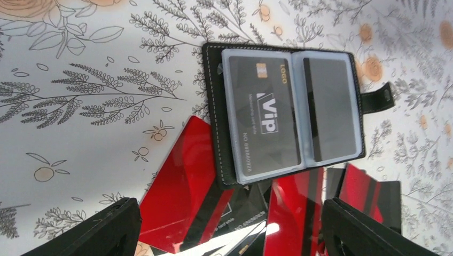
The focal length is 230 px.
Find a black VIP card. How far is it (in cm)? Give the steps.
Position in the image: (268, 140)
Edges: (255, 57), (269, 171)
Size in the image = sqrt((269 - 255)^2 + (171 - 57)^2) = 115 px
Physical size ≈ 8.5 cm
Depth = focal length * physical size / size in the image = 230 * 8.5 / 115 = 17.0 cm
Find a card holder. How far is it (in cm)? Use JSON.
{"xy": [372, 102], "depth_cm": 22.4}
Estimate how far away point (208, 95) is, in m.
0.163
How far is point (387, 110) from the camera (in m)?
0.251
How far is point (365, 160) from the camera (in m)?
0.232
